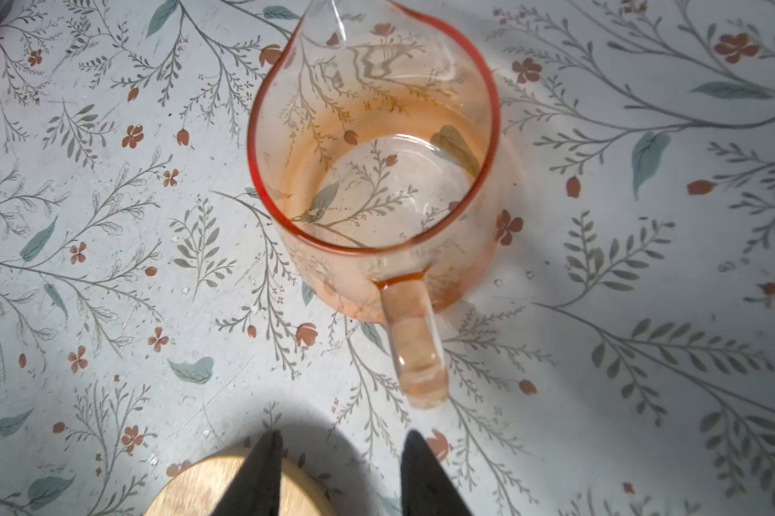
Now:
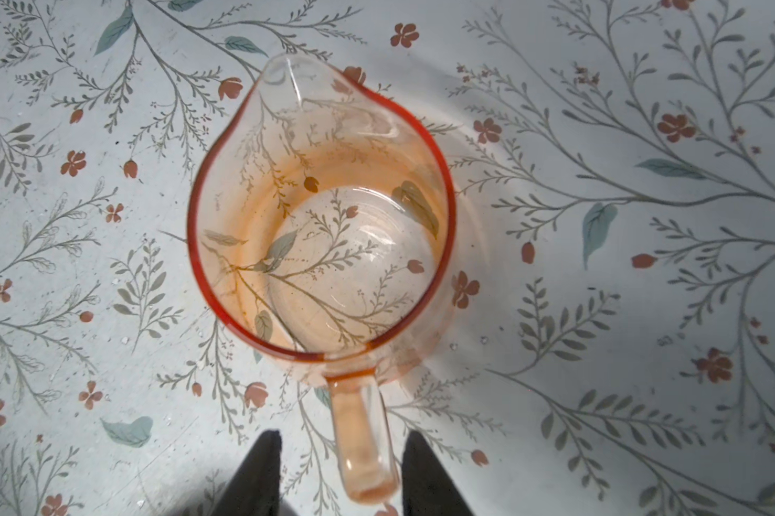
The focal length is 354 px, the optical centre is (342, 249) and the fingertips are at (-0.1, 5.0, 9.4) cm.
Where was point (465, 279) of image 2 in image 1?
[508, 217]
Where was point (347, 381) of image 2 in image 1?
[399, 284]
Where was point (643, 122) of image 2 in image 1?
[697, 45]
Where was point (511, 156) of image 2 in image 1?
[553, 93]
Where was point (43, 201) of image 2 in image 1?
[109, 172]
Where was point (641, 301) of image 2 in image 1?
[699, 228]
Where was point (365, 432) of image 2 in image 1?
[417, 326]
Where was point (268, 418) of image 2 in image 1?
[318, 355]
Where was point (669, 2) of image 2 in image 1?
out of view
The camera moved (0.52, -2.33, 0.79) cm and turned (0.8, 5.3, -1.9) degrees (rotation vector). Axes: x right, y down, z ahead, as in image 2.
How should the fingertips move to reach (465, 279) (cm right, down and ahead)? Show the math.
Same point in image 1: (508, 217)
Lens distortion: small, but non-square pixels can throw off triangulation
Estimated depth ≈ 17.2 cm
Right of the camera = (x - centre x) * depth / focal length = (465 - 342) * 17.2 / 354 = 6.0 cm
Down from the camera = (y - centre y) * depth / focal length = (279 - 249) * 17.2 / 354 = 1.5 cm
From the fingertips = (right, down, depth) - fingertips = (6.0, 1.5, 17.2) - (-0.1, 5.0, 9.4) = (6.1, -3.5, 7.8) cm
If I closed now, would that point be between the fingertips? no
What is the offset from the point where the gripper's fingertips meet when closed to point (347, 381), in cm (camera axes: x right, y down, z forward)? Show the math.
Same point in image 1: (399, 284)
Lens distortion: small
Without the rotation = (399, 284) rotated by (-0.8, -5.3, 1.9) degrees = (365, 290)
Disparity in y = 290 - 381 = -91 px
Pixels from centre = 290 - 249 = 41 px
Depth = (focal length * move down - pixels from centre * move ahead) / disparity = (354 * (-2.33) - 41 * 0.79) / (-91) = (-824.82 - 32.39) / (-91) = -857.21 / (-91) = 9.4 cm
Right of the camera ≈ 0.1 cm
Down from the camera ≈ 3.3 cm
From the fingertips = (right, down, depth) - fingertips = (0.1, 3.3, 9.4) - (-0.1, 5.0, 9.4) = (0.2, -1.7, 0.0) cm
If I closed now, would that point be between the fingertips? maybe
